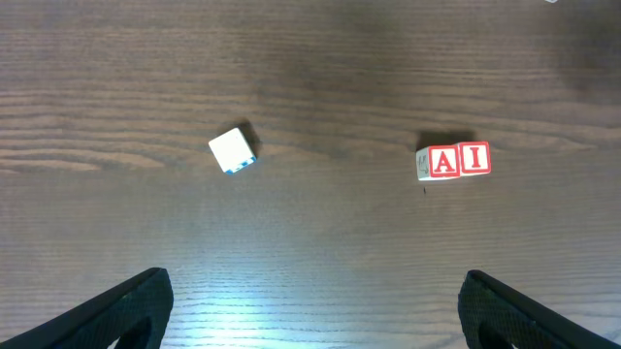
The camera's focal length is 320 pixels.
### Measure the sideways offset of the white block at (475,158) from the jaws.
153mm right

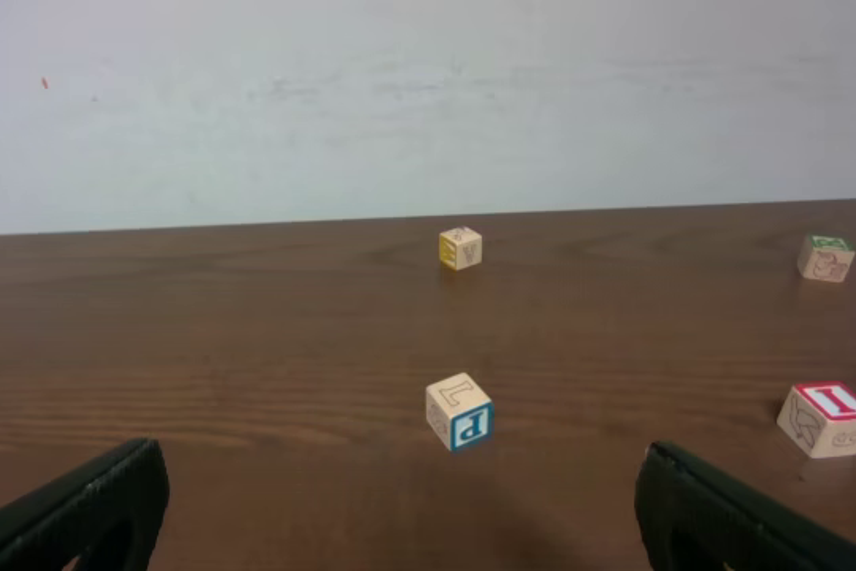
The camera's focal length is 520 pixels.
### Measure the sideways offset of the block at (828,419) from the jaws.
237mm right

